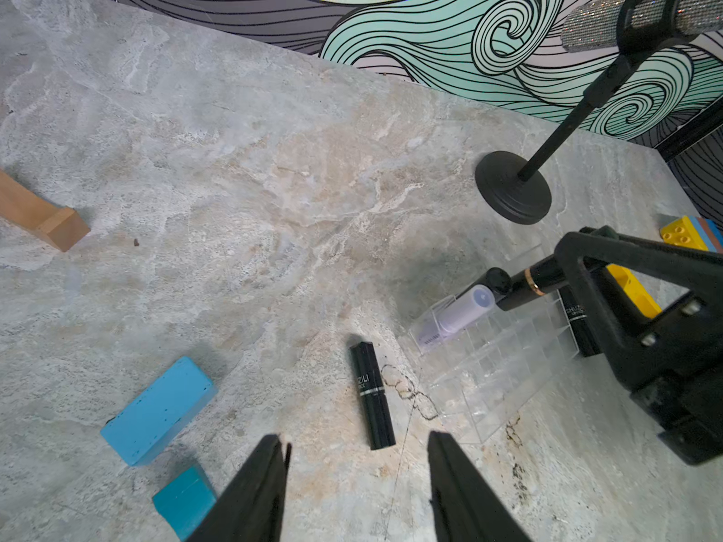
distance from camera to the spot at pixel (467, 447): 25.6 cm
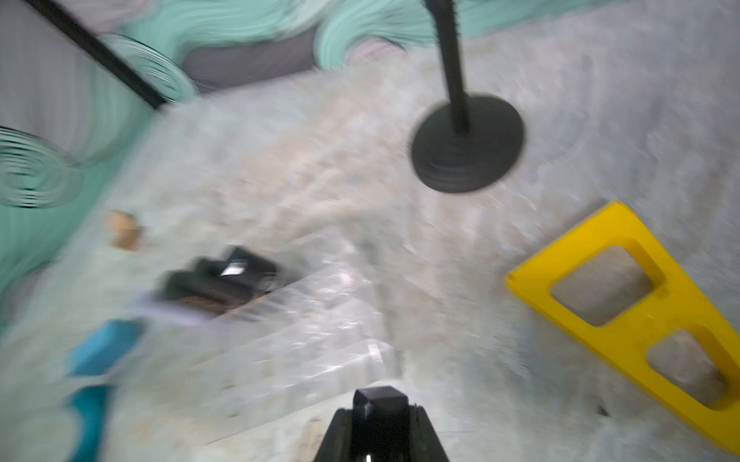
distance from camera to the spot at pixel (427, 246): 21.2 cm
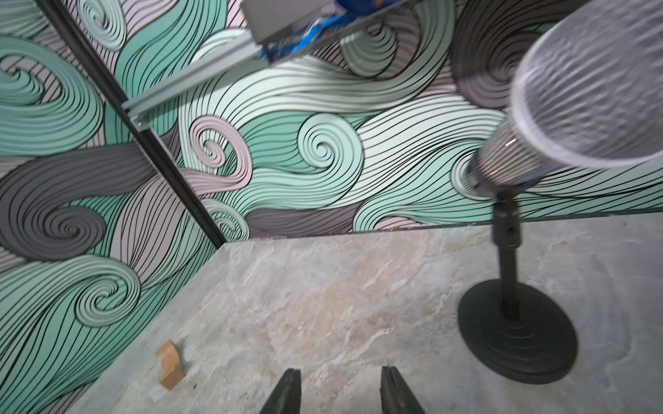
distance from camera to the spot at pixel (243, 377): 31.7 cm
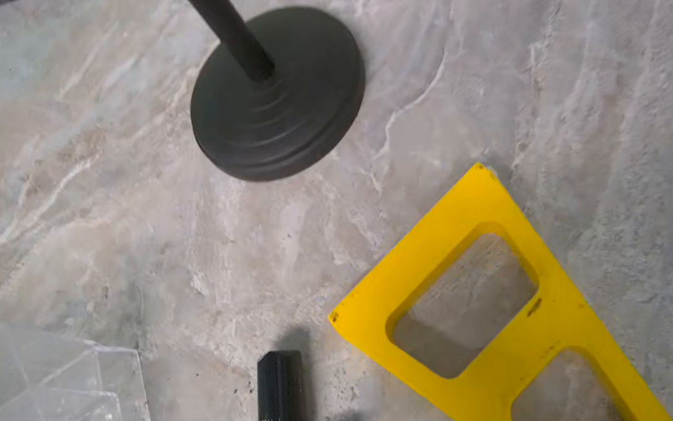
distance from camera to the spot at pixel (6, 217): 26.6 cm
